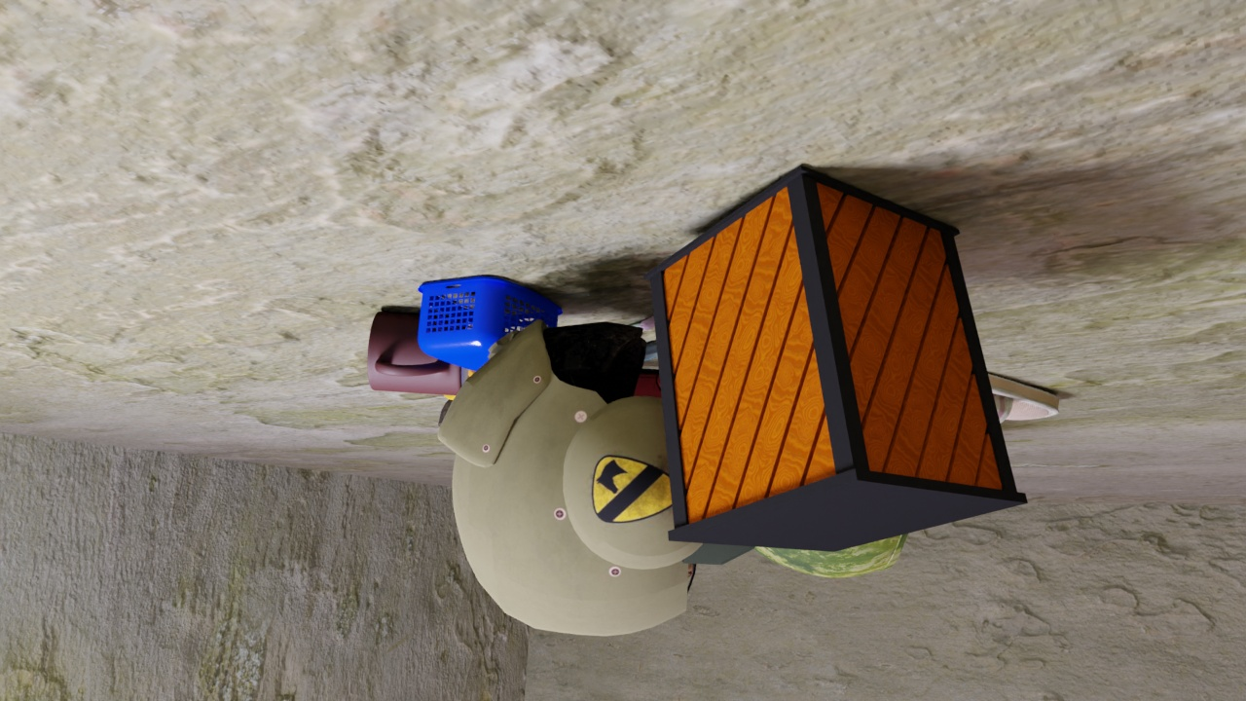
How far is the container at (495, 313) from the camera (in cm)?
75.4
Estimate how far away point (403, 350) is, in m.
0.774
